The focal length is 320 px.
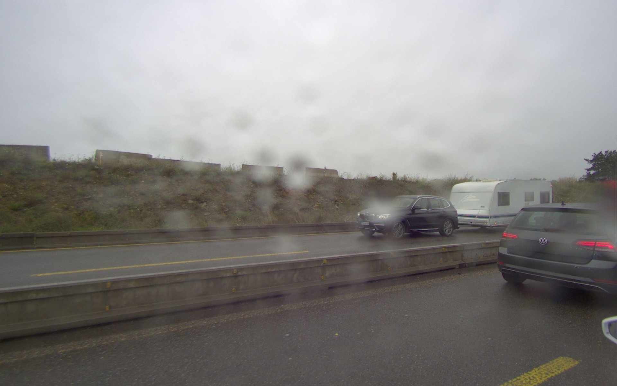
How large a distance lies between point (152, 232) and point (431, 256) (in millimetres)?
8789

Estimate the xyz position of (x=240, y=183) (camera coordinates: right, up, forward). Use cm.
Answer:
(-449, 70, 2023)

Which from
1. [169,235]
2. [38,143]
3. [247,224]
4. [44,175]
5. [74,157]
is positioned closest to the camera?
[169,235]

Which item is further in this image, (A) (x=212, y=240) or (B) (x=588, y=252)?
(A) (x=212, y=240)

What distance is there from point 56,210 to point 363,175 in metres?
23.9

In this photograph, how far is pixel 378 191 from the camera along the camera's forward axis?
2831cm

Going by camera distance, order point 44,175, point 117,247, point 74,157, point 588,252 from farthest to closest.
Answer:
point 74,157 → point 44,175 → point 117,247 → point 588,252

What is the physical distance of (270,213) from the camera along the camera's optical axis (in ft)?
59.2

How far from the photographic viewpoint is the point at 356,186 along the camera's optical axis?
2789 centimetres

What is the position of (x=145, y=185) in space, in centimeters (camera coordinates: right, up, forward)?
(-899, 53, 1714)

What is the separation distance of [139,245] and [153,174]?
9123 mm

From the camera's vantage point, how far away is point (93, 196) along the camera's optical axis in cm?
1516

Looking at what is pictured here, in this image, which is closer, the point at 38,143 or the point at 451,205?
the point at 451,205

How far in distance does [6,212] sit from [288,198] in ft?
44.7

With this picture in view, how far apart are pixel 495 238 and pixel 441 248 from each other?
1.77 metres

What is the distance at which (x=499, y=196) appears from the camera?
49.5ft

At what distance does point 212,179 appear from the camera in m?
19.5

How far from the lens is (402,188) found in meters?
30.0

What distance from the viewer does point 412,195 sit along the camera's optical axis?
29678mm

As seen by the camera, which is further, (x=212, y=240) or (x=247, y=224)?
(x=247, y=224)

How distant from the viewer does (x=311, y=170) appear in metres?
27.9

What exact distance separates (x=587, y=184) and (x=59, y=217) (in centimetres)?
7027

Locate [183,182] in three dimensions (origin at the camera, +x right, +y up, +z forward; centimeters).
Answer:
(-727, 71, 1805)
